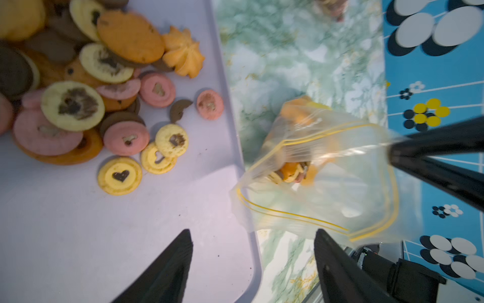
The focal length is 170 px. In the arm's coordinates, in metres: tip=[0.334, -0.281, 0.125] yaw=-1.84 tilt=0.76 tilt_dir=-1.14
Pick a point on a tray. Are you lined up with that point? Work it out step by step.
Tray: pixel (81, 239)
Going straight down, the gripper lands at: (189, 191)
Offset right in the image ≈ -0.085 m
Offset up in the image ≈ -0.022 m
Image right, in the arm's axes = (cos(yaw), sin(yaw)) = (cos(-1.84), sin(-1.84)) = (-0.266, -0.964)
Image up, in the arm's axes = (-sin(yaw), cos(yaw)) = (0.964, -0.266)
Move = offset right · image right + offset up · image up = -0.085 · (-0.266, -0.964) + (-0.022) · (0.964, -0.266) = (0.001, 0.088) m
New position = tip + move = (0.334, -0.281) + (0.001, 0.088) = (0.335, -0.193) m
Length of the move = √(0.001² + 0.088²) = 0.088 m
Lined up (within 0.02 m)? 0.088 ≥ 0.02, so no
